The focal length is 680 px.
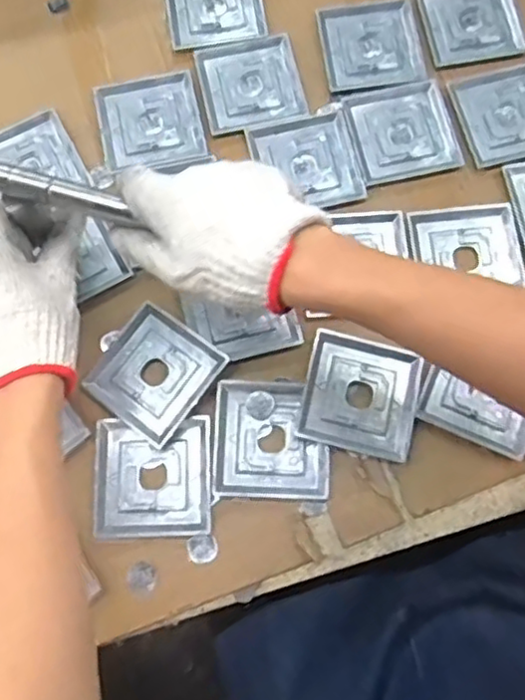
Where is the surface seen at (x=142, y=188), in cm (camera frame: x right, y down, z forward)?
(-7.6, -10.3, 42.5)

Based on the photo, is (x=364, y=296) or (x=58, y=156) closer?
(x=364, y=296)

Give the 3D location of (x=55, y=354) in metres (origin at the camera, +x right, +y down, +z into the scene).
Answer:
(-0.141, 0.003, 0.461)

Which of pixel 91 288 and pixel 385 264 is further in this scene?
pixel 91 288

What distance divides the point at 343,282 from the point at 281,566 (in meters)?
0.246

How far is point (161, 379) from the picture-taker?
550mm

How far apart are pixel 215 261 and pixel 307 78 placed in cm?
30.8

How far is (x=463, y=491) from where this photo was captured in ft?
1.743

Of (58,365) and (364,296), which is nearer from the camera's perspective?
(364,296)

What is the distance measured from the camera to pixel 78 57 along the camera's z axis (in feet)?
2.042

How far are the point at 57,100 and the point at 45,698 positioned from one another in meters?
0.493

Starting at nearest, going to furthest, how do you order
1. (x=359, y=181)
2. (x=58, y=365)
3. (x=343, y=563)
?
(x=58, y=365) → (x=343, y=563) → (x=359, y=181)

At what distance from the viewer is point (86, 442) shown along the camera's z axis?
542mm

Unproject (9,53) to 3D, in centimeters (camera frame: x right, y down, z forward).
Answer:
(-23.7, -27.8, 62.1)

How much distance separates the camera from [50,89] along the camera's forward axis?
614mm

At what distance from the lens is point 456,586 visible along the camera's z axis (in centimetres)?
55.5

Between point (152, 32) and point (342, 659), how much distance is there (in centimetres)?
57.1

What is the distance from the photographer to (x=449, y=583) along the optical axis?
557 mm

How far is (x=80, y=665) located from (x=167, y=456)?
194mm

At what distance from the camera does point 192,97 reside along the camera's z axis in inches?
24.04

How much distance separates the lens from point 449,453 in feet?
1.758

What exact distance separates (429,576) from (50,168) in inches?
18.66

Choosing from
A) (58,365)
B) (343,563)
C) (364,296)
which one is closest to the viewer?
(364,296)
